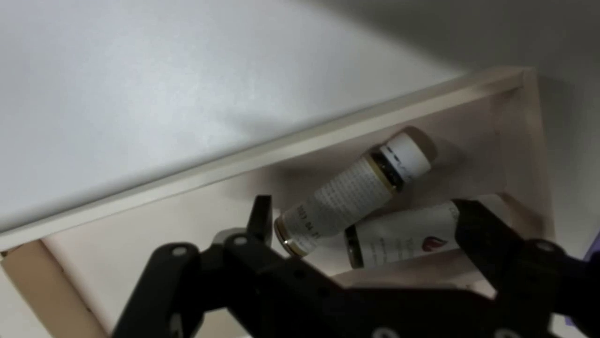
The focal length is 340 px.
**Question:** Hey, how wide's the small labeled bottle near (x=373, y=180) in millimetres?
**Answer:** 24

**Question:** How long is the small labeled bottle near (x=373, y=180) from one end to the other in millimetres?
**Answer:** 91

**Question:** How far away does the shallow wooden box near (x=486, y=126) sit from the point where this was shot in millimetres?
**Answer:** 171

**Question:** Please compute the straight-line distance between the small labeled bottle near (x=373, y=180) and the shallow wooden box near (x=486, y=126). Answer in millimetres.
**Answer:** 65

